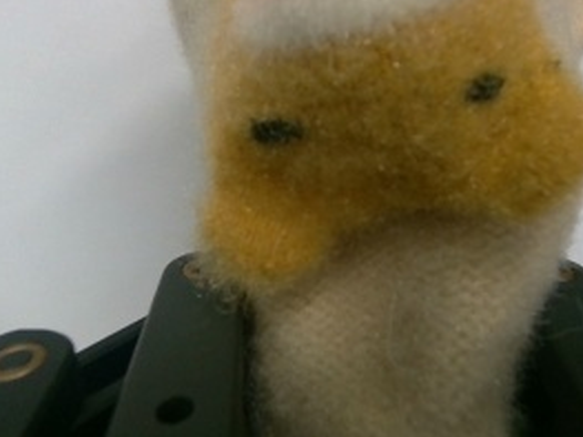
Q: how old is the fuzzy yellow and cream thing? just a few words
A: can't tell from a photo
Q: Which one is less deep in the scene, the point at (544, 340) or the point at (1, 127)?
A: The point at (544, 340).
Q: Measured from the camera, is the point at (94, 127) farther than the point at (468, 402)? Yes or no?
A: Yes.
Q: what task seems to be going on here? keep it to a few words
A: gripping a soft, fuzzy fabric item
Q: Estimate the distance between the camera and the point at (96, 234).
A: 174 millimetres.
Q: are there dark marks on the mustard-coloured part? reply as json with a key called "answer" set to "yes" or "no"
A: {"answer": "yes"}
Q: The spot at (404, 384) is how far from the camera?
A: 66 millimetres.
